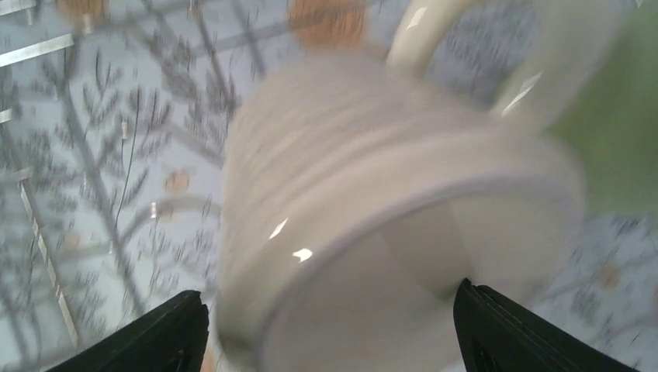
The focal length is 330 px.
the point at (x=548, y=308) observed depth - 199 mm
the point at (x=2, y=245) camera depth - 185 mm
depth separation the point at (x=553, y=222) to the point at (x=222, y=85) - 92 mm
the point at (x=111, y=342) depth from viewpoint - 64 mm
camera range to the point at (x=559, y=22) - 194 mm
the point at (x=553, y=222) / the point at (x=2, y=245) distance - 266 mm
